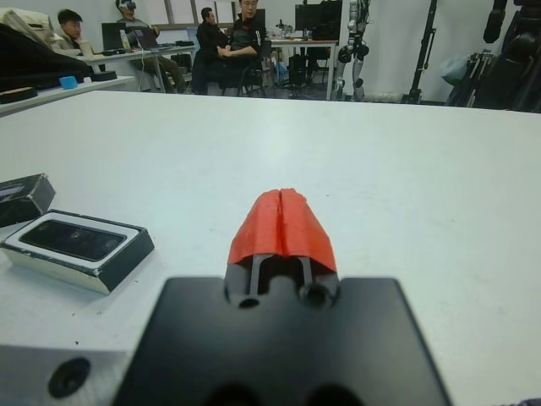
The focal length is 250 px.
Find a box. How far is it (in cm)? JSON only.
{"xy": [90, 253], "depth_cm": 17.7}
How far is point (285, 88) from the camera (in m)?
3.778
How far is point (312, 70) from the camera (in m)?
3.736
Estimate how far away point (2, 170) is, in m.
0.351
